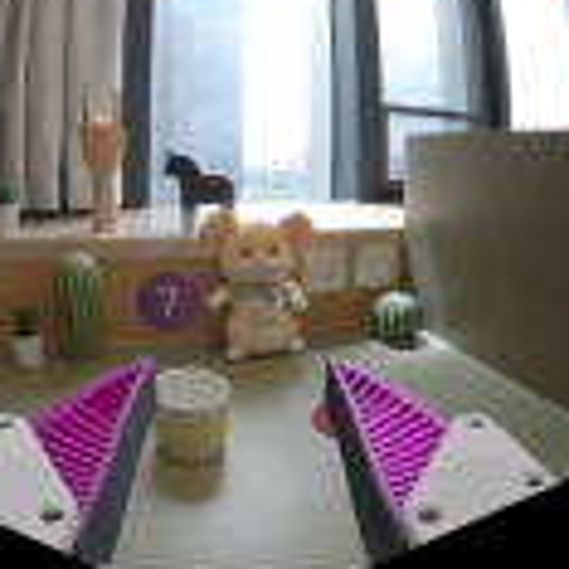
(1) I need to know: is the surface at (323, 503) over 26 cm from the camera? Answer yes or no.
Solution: yes
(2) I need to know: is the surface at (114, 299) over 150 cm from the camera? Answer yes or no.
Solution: no
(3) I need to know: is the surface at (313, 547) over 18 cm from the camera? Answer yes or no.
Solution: yes
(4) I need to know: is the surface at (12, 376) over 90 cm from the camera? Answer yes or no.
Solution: no
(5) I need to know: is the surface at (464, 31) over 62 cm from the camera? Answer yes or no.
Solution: yes
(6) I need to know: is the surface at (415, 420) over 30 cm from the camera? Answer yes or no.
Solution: no
